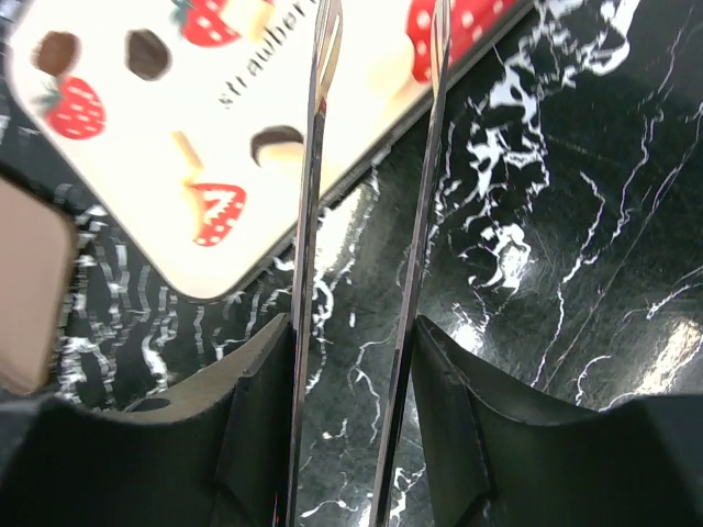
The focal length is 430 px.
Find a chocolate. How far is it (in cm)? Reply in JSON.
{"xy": [147, 54], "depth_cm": 30.3}
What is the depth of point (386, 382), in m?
0.302
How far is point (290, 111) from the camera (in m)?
0.282
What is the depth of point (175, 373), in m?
0.354
